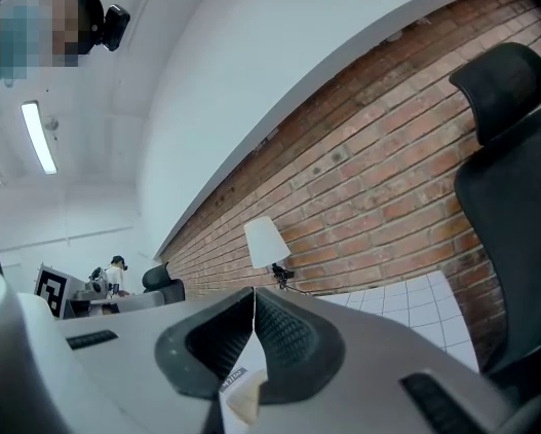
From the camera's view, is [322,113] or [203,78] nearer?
[322,113]

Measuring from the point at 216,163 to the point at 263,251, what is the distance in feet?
1.533

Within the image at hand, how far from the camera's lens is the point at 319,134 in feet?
1.709

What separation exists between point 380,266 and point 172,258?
2.227 metres

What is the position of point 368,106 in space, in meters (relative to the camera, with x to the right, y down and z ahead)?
(0.325, -0.351, 0.404)

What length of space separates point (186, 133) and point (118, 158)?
254.6 centimetres

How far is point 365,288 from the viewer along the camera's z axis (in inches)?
19.49

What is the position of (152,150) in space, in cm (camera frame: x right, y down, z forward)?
(-139.6, -80.0, 145.9)

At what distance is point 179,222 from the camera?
3.821 ft

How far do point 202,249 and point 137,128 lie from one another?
2.303 m

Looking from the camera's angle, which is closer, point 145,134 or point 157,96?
point 157,96

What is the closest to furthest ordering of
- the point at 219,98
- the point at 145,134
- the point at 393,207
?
1. the point at 393,207
2. the point at 219,98
3. the point at 145,134

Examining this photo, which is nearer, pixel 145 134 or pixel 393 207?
pixel 393 207

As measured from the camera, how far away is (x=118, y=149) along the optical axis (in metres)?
1.817

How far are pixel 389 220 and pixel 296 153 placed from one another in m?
0.407

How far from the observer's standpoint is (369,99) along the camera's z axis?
1.295 ft

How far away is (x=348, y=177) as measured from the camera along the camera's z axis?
0.492m

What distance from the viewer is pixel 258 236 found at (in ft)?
1.883

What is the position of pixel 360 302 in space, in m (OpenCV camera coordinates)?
(0.282, 0.261, 0.418)

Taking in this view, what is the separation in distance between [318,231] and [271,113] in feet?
1.519

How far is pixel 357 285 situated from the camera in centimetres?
51.4

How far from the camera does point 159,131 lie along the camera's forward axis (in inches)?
49.09

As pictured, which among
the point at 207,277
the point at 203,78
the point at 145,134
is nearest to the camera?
the point at 203,78
